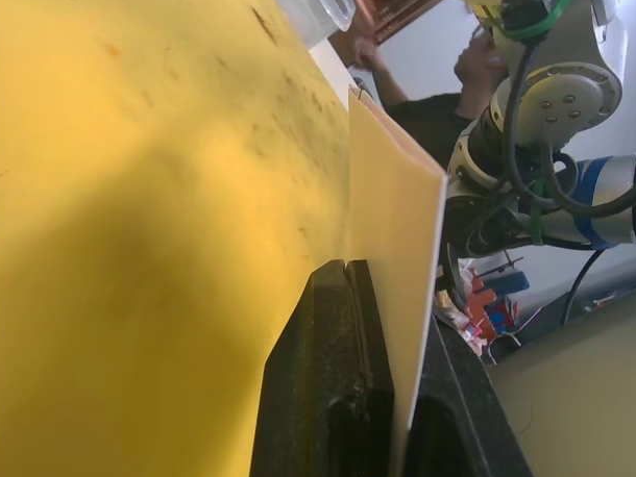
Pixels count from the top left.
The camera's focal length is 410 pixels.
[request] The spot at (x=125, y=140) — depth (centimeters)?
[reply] 14 centimeters
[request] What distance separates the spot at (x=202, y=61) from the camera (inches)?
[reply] 8 inches
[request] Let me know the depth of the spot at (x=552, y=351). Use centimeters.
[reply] 23 centimeters
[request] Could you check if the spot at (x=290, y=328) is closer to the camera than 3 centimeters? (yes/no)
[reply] no
